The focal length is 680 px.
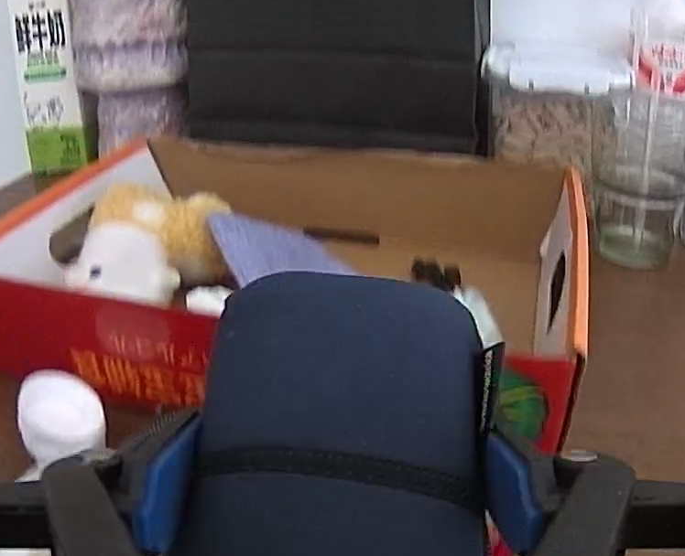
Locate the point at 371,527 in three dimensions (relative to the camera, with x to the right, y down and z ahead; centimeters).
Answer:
(0.5, 4.1, 10.6)

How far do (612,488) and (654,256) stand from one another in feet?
1.394

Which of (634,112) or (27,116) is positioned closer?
(634,112)

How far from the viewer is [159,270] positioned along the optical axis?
1.240 feet

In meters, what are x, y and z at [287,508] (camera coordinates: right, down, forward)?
(-0.009, 0.038, 0.107)

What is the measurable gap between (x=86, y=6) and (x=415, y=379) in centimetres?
56.5

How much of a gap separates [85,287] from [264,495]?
28.0cm

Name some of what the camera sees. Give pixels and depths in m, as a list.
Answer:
- navy pouch (337,389): 0.125 m
- lavender cloth (268,247): 0.425 m

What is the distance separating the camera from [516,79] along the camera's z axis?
488 mm

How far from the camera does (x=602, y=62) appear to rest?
516mm

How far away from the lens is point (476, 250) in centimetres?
48.1

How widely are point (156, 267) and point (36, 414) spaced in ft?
0.407

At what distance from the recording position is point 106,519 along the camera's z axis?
0.251 feet

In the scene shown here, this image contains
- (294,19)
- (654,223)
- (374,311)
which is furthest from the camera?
(294,19)

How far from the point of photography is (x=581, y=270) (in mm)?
306

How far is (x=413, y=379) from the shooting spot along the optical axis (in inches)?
5.06

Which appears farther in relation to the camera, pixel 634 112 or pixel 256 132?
pixel 256 132

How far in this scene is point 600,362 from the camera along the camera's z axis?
36.2cm
